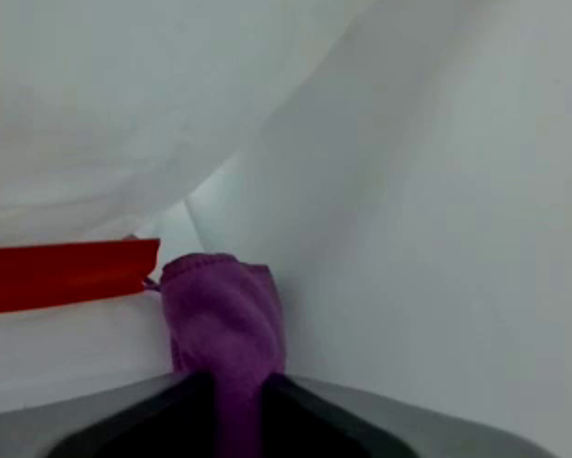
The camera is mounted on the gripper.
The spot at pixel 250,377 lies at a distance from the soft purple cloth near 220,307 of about 1 in.
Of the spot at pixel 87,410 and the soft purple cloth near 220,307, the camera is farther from the soft purple cloth near 220,307.
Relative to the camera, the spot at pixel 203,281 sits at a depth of 4 in.
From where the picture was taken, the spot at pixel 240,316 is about 4 in away.
